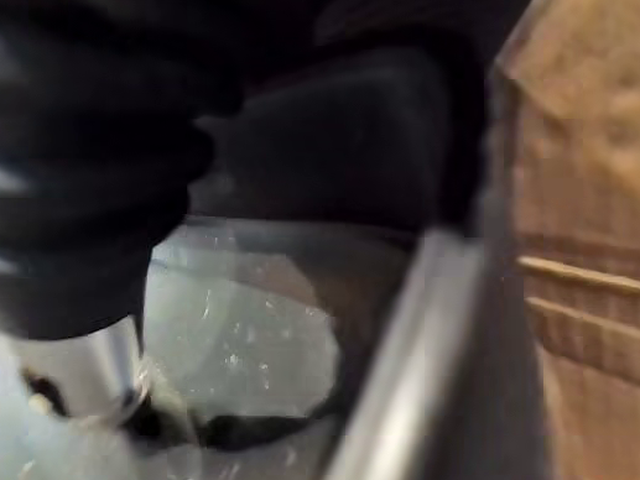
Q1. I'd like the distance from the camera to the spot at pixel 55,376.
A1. Around 9.1 cm

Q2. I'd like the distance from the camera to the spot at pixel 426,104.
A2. Around 10.6 cm

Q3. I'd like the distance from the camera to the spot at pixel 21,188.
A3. Around 7.2 cm

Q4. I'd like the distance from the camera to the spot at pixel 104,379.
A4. Around 9.6 cm

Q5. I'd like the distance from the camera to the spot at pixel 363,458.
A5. Around 11.4 cm

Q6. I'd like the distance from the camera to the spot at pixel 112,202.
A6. Around 7.6 cm

